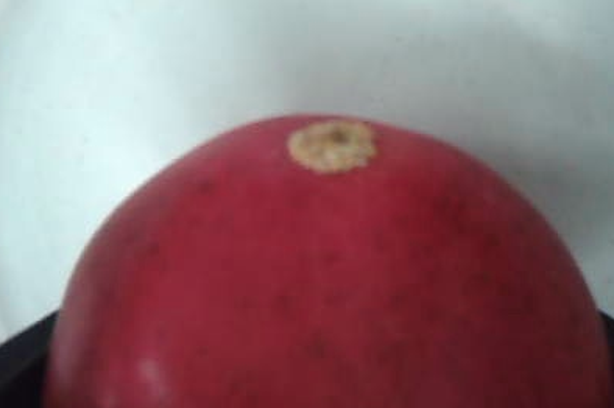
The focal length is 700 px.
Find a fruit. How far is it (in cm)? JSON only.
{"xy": [324, 324], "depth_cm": 6.9}
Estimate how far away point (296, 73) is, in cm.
13.2
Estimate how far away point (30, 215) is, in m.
0.149
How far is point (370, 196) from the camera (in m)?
0.077
